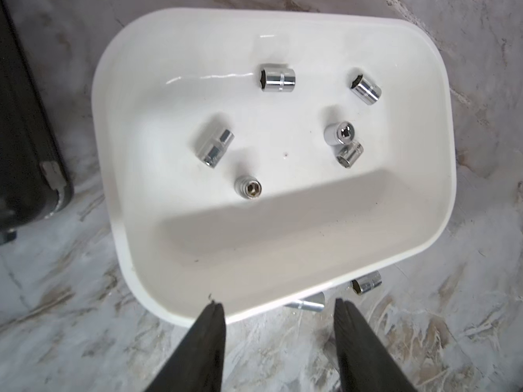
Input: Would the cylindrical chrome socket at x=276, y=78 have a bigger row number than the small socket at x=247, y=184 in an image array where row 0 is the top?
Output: no
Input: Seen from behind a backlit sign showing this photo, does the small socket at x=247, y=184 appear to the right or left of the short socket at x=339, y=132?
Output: right
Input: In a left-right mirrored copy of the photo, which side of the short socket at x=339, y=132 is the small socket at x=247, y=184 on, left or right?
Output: right
